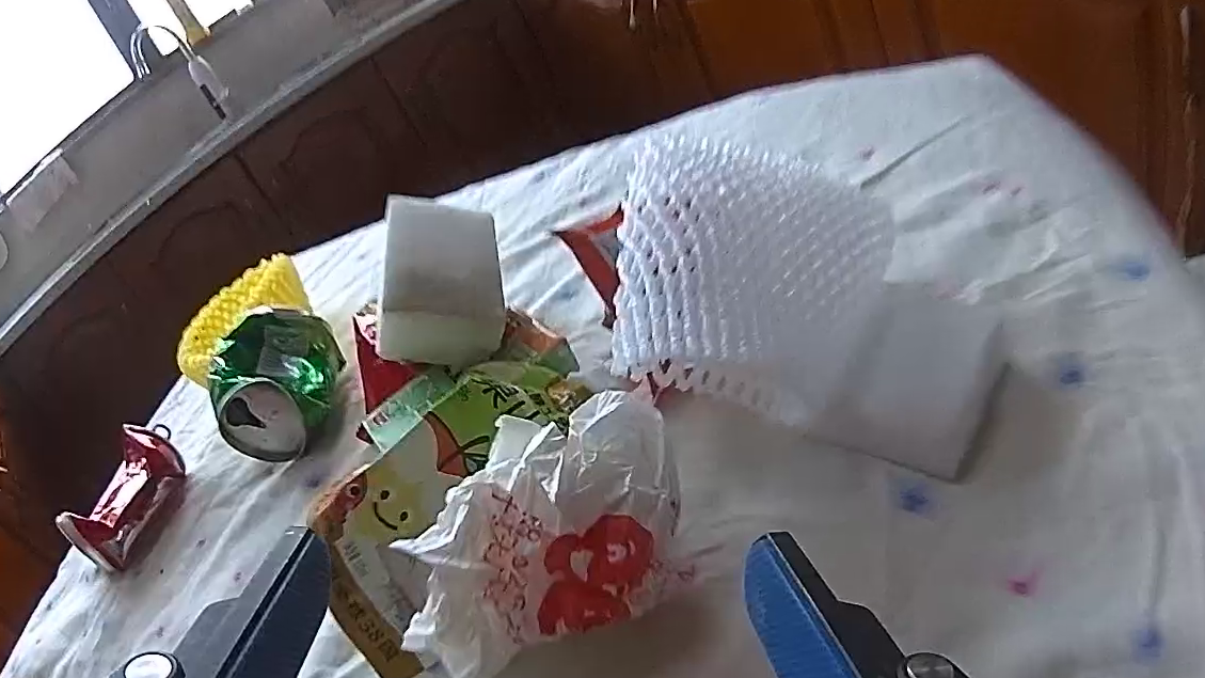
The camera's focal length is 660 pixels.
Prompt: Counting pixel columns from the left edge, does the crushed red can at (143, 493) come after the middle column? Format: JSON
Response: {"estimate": "no"}

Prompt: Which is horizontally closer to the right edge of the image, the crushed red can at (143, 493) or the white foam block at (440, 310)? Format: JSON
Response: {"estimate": "the white foam block"}

